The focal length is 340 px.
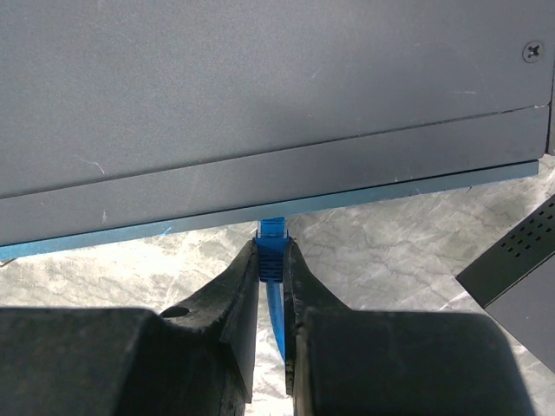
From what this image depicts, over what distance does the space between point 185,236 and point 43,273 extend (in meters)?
0.073

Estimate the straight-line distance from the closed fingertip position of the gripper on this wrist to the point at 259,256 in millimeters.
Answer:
23

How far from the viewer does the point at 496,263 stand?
0.147 metres

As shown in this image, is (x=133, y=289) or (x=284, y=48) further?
(x=133, y=289)

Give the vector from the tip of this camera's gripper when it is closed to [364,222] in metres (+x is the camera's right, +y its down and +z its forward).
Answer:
(0.041, -0.011, 0.003)

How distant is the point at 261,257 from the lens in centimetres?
12.7

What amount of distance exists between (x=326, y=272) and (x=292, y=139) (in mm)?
82

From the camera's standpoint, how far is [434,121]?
0.095 metres

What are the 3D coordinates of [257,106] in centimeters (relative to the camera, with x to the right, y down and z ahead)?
(-0.7, -2.8, 9.4)

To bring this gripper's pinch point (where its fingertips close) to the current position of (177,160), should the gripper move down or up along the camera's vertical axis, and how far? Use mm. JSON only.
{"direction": "up", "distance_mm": 32}

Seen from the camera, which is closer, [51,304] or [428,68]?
[428,68]

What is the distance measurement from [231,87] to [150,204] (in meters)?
0.043

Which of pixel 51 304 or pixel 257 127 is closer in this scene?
pixel 257 127

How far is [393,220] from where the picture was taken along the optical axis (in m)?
0.151

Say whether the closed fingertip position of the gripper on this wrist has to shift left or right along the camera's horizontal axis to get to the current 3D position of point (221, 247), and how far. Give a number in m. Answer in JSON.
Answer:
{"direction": "left", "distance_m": 0.023}

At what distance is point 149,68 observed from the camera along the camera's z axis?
91 millimetres

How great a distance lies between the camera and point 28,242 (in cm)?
10.8

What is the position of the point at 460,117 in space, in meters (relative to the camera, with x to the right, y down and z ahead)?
(0.049, -0.025, 0.095)

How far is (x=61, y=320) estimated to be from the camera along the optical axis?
3.3cm

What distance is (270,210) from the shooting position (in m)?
0.104

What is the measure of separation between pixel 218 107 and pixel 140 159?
0.028 m

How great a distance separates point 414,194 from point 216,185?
0.194ft

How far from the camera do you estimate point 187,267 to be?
0.525 feet

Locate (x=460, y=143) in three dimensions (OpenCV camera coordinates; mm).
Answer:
(51, -18, 97)

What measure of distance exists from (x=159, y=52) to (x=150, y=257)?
0.325ft
